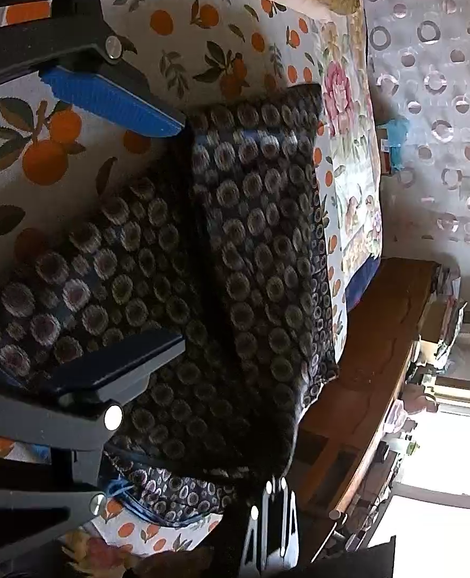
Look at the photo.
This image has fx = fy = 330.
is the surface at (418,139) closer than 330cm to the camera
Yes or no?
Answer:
Yes.
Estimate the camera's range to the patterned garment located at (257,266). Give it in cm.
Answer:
Roughly 22.4cm.
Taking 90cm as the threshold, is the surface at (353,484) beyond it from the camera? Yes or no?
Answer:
Yes.
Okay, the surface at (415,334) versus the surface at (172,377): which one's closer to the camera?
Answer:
The surface at (172,377).
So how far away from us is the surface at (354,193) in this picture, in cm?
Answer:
Roughly 107.5cm.
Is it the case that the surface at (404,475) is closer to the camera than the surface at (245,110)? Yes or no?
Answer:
No.
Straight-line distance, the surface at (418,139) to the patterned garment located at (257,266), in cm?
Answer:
Roughly 192.5cm.
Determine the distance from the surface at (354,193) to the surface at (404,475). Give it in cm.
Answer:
Roughly 154.8cm.
